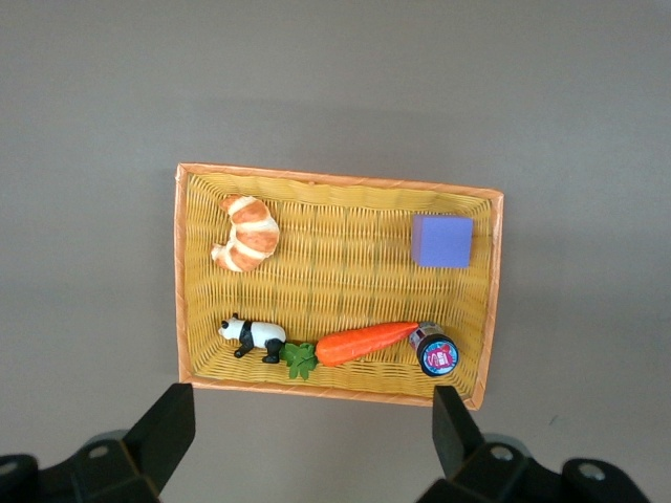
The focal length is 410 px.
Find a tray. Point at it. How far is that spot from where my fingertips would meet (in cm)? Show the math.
Where the fingertips would meet: at (313, 409), depth ~ 16.4 cm
Tray: at (182, 272), depth ~ 50.2 cm
Forward = object depth - fingertip depth = 50.2 - 16.4 = 33.8 cm
Right of the fingertips ~ -18.3 cm
Down from the fingertips ~ -4.1 cm
Distance = sqrt(forward**2 + right**2 + down**2) = sqrt(33.8**2 + (-18.3)**2 + (-4.1)**2) = 38.7 cm
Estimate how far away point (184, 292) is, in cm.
50.6
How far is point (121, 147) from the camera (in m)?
0.538
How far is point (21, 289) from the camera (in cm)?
56.6
